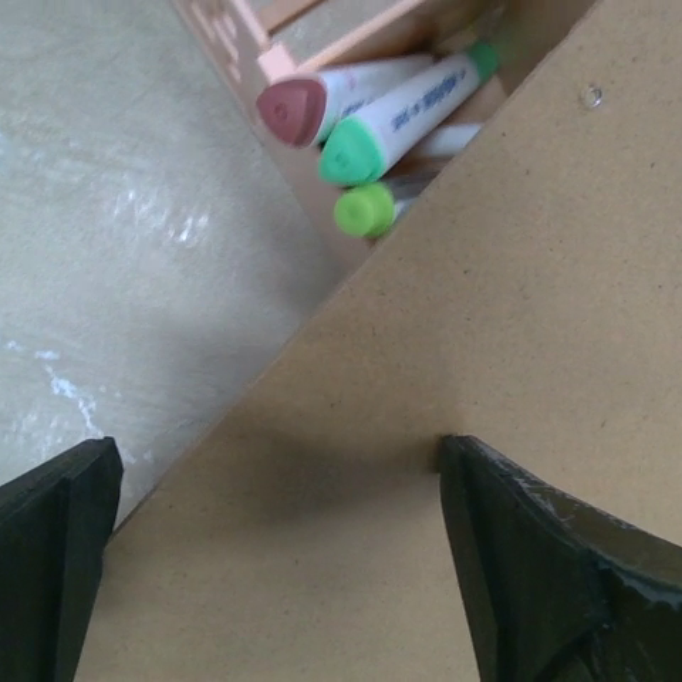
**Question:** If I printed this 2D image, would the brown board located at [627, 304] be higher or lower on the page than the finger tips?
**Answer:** Higher

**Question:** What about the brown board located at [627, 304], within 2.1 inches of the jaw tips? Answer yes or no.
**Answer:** No

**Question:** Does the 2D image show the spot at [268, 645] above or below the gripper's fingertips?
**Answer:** Below

